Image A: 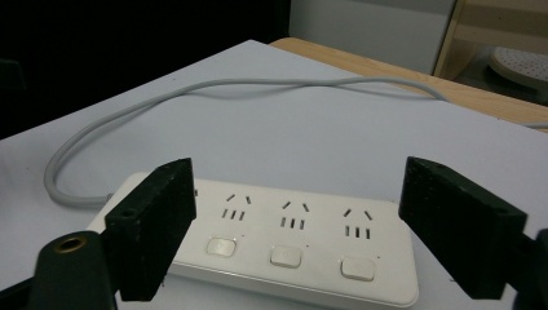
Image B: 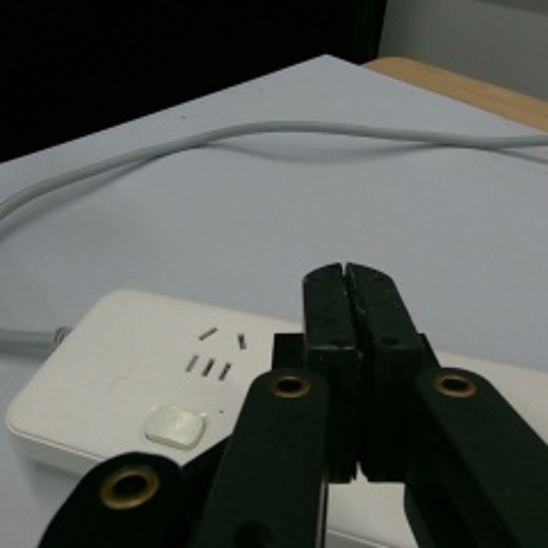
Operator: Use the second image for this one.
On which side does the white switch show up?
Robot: Left.
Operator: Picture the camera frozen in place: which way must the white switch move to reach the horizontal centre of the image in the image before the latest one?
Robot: Left.
